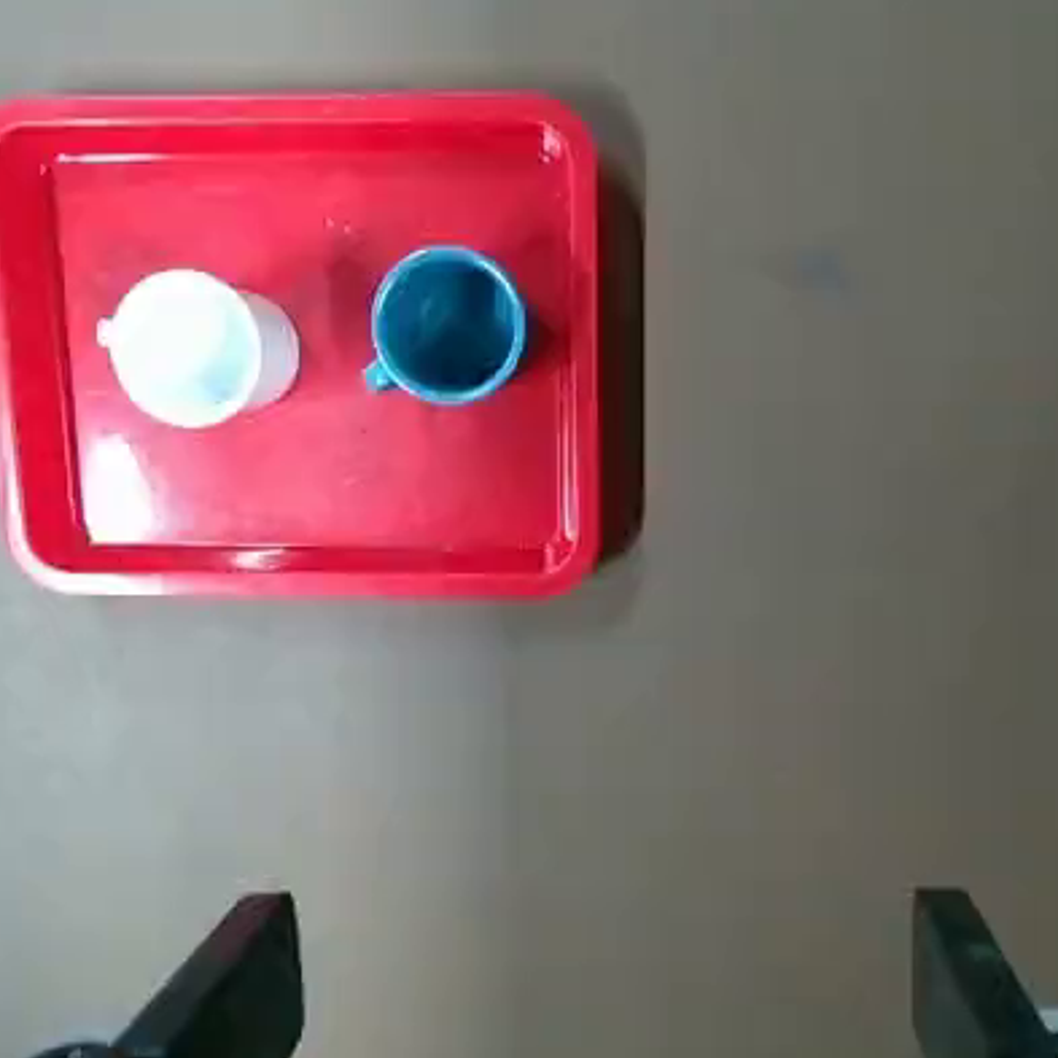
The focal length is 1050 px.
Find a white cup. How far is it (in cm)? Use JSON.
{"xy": [203, 354], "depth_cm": 54.6}
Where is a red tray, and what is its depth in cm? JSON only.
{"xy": [340, 488], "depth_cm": 59.5}
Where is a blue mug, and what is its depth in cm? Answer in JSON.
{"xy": [448, 313], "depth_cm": 56.5}
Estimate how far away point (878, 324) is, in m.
0.573
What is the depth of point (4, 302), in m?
0.554
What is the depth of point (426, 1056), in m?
0.654
